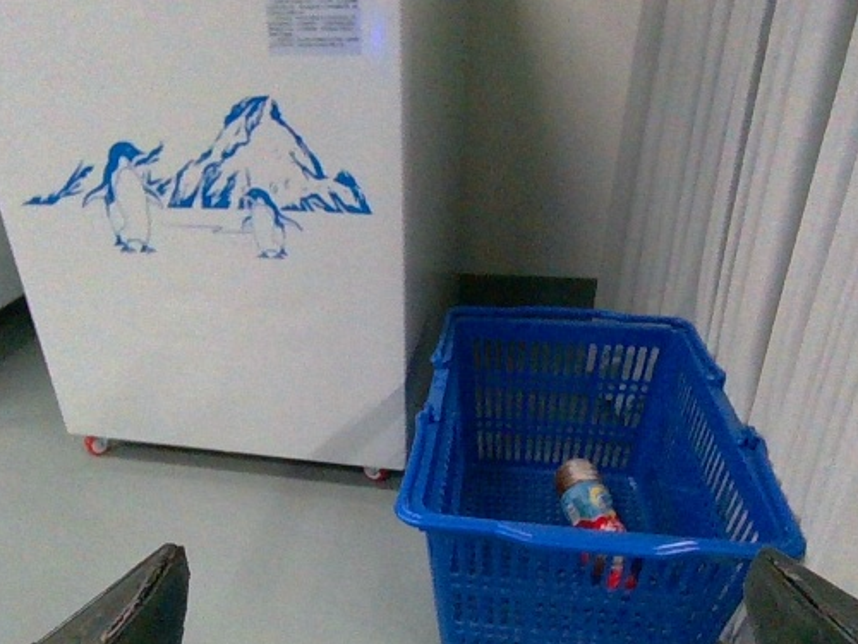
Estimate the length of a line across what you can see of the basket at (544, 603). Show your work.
Physical span ≈ 32.8 cm
Edges: (405, 475), (797, 523)
Apparent span = √((797 - 405)² + (523 - 475)²) = 395 px
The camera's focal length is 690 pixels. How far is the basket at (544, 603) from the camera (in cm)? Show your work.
Depth = focal length × physical span / apparent span = 690 × 32.8 / 395 = 57.3 cm
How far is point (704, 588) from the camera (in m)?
0.57
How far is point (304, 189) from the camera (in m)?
0.74
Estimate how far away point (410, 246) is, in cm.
80.3
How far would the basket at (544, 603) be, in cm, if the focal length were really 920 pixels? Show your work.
Depth = focal length × physical span / apparent span = 920 × 32.8 / 395 = 76.4 cm
